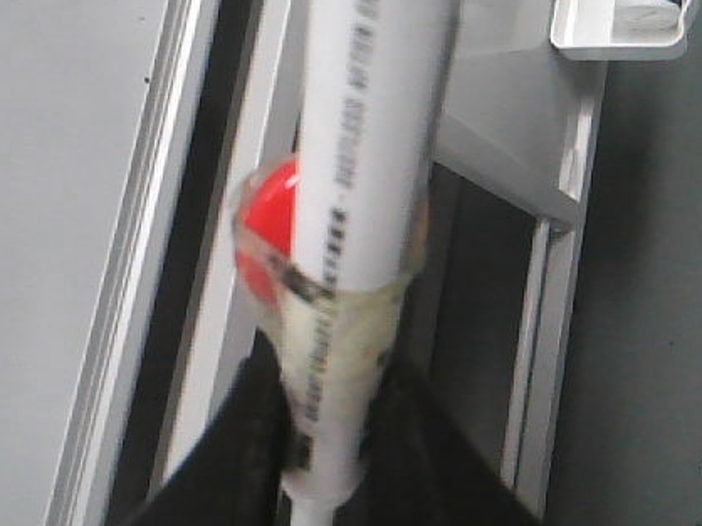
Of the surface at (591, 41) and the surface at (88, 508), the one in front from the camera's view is the surface at (88, 508).
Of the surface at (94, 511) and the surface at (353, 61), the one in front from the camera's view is the surface at (353, 61).
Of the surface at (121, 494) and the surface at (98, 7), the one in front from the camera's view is the surface at (98, 7).
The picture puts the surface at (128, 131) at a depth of 10.0 in.
